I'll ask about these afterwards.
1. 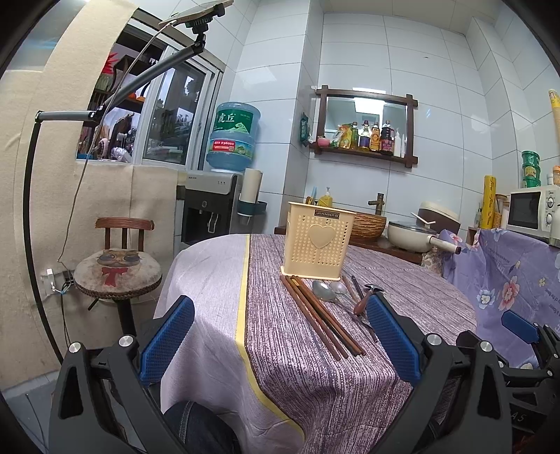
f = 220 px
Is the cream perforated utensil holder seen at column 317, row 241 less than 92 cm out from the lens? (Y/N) Y
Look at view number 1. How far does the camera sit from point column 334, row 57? 129.7 cm
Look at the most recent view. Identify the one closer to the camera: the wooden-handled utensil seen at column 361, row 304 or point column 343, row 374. point column 343, row 374
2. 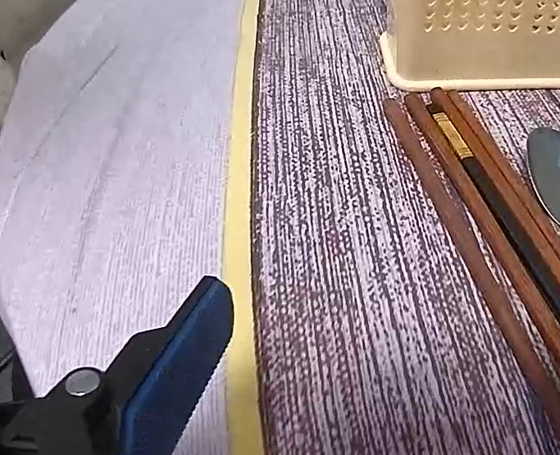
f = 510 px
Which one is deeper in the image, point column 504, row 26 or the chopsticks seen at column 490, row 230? point column 504, row 26
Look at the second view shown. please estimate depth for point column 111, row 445 7.3 cm
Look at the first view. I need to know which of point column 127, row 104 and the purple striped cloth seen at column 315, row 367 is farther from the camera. point column 127, row 104
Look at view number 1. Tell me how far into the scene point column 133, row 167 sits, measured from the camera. 77.6 cm
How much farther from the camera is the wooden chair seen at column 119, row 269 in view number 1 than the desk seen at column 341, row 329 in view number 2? 34.9 cm
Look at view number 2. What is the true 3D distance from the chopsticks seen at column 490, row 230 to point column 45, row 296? 17.9 cm
